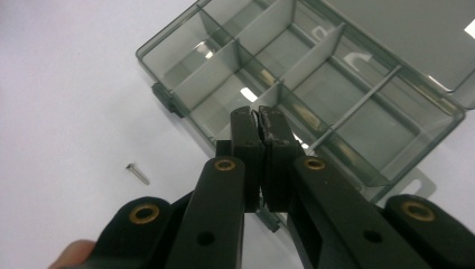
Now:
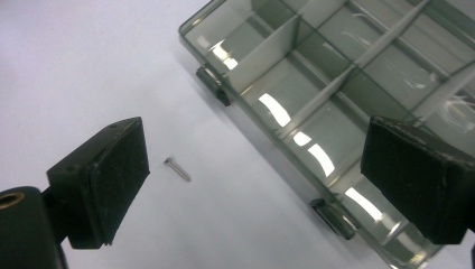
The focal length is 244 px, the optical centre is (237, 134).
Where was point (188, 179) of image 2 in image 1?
[147, 183]
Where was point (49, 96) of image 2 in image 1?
[30, 111]
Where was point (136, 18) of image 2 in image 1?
[108, 41]
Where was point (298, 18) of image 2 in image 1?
[235, 42]
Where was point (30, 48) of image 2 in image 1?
[15, 68]
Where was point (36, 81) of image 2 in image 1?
[18, 97]
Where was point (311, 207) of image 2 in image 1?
hidden
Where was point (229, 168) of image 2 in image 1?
[183, 173]
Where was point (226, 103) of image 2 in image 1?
[180, 115]
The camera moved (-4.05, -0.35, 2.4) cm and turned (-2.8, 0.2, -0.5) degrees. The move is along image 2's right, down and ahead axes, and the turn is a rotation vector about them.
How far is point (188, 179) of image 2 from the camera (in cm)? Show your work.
Same point in image 1: (147, 183)
Lens distortion: small
With the camera's turn undone = (147, 183) rotated by (2.8, -0.2, 0.5) degrees = (146, 170)
Parallax in x = 146 - 188 = -42 px
Pixels from centre = 146 - 237 = -91 px
Depth = (focal length * move right - pixels from centre * move ahead) / parallax = (244 * (-4.05) - (-91) * 2.4) / (-42) = (-988.2 - (-218.4)) / (-42) = -769.8 / (-42) = 18.3 cm
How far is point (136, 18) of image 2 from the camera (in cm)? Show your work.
Same point in image 1: (108, 41)
Lens distortion: small
With the camera's turn undone = (108, 41) rotated by (2.8, -0.2, 0.5) degrees = (105, 26)
Parallax in x = 105 - 136 = -31 px
Pixels from centre = 105 - 237 = -132 px
Depth = (focal length * move right - pixels from centre * move ahead) / parallax = (244 * (-4.05) - (-132) * 2.4) / (-31) = (-988.2 - (-316.8)) / (-31) = -671.4 / (-31) = 21.7 cm
